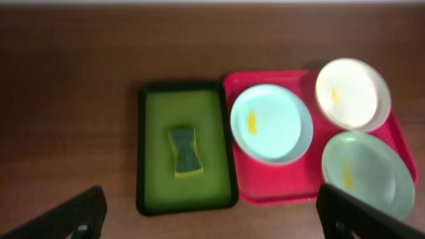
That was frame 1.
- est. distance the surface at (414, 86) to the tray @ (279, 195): 51.8 cm
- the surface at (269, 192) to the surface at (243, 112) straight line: 18.5 cm
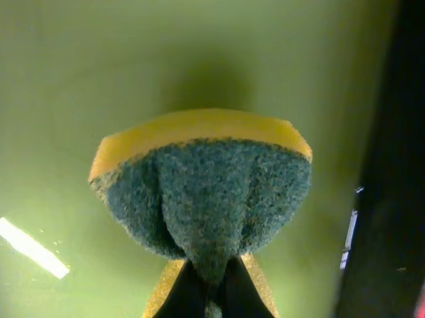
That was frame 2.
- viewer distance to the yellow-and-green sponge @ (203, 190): 7.4 cm
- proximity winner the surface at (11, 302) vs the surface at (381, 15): the surface at (381, 15)
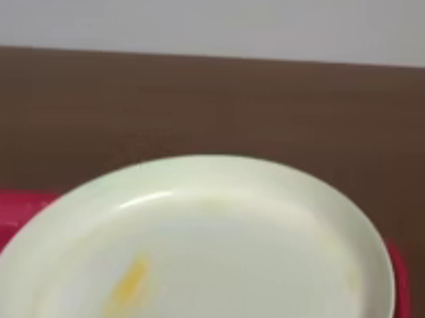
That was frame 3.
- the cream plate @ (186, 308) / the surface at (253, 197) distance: 7.9 cm
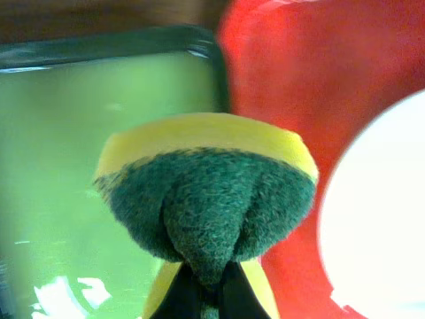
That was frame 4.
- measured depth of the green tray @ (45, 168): 19.8 cm
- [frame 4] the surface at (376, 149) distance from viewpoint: 20.9 cm
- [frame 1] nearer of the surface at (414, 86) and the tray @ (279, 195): the tray @ (279, 195)
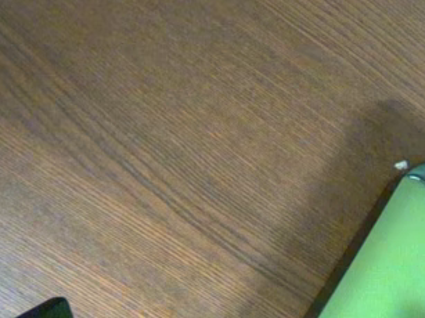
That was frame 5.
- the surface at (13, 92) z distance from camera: 33.0 cm
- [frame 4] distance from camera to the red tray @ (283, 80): 20.0 cm
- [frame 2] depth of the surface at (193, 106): 10.6 cm
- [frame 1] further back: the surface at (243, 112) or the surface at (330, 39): the surface at (330, 39)
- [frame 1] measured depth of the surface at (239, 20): 64.4 cm
